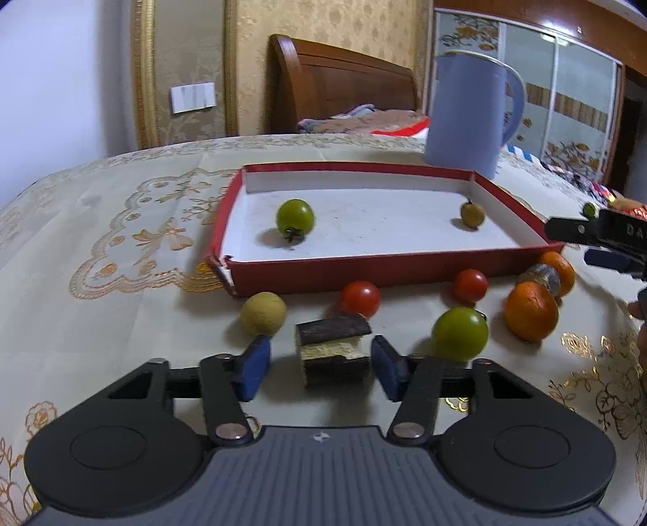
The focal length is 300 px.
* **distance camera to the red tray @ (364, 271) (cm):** 20.1
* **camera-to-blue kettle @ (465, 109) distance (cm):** 42.8
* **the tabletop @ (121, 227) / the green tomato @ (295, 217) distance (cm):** 20.2
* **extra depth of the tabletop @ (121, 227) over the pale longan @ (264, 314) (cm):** 11.2
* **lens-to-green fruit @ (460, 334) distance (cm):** 15.3
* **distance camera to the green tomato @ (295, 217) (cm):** 25.1
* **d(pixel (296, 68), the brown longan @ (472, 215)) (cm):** 116.7
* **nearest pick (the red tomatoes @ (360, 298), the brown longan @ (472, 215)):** red tomatoes
